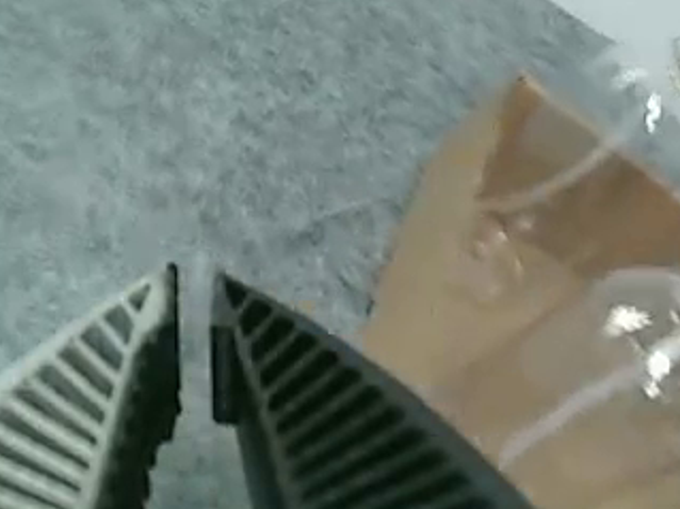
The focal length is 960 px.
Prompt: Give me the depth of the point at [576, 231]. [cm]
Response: 34.8cm

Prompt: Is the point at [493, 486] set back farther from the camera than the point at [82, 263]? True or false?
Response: False

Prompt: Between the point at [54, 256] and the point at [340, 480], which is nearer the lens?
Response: The point at [340, 480]

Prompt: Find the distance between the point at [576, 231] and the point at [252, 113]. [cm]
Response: 12.3cm

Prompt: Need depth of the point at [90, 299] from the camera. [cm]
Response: 24.7cm

